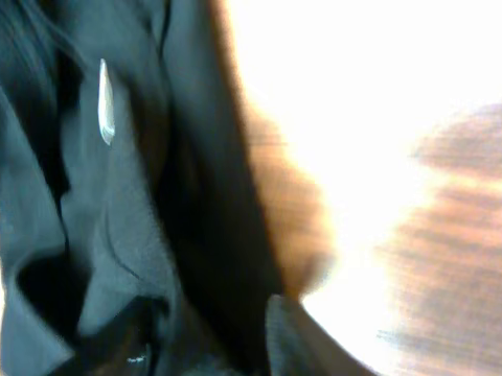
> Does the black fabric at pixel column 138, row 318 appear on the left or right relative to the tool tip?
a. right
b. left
b
